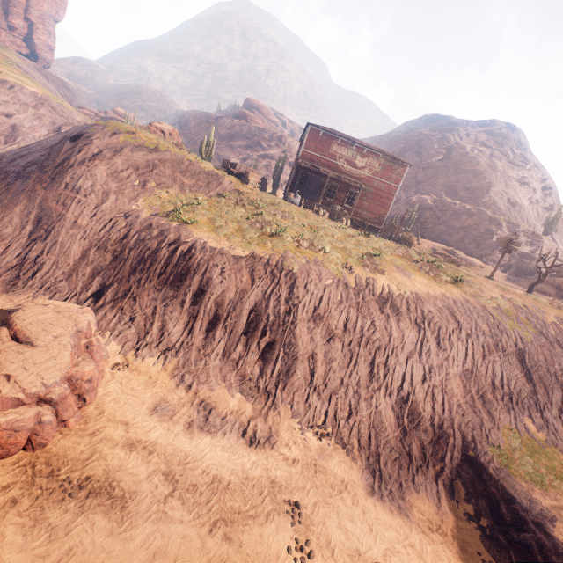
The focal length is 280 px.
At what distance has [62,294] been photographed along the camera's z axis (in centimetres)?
1204

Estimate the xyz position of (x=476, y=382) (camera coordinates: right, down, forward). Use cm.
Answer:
(814, 421, 1176)

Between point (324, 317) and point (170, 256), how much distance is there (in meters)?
7.21

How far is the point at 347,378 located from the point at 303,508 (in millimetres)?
4619

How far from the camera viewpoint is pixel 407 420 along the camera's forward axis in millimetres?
10703

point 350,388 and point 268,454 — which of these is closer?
point 268,454

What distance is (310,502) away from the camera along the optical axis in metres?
7.77

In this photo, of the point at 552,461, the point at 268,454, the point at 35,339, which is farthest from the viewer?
the point at 552,461

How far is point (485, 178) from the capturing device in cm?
4709

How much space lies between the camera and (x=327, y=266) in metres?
13.3

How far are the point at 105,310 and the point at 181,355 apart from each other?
3.79 metres

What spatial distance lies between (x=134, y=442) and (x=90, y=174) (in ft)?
43.4

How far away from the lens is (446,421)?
10.7m

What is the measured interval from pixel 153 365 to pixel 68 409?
3.36m

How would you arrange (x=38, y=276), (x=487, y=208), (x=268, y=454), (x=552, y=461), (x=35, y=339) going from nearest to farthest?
(x=35, y=339) → (x=268, y=454) → (x=552, y=461) → (x=38, y=276) → (x=487, y=208)

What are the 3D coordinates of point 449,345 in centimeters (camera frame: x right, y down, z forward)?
(725, 276, 1218)

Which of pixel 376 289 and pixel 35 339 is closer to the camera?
pixel 35 339

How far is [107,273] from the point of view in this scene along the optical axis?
41.0 ft

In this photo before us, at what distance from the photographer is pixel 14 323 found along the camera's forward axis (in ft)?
25.0

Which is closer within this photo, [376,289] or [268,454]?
[268,454]

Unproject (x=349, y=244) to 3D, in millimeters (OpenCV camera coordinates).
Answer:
(4159, -2281, 17172)

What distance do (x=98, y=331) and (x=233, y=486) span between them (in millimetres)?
7601

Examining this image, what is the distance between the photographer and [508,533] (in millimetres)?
8328
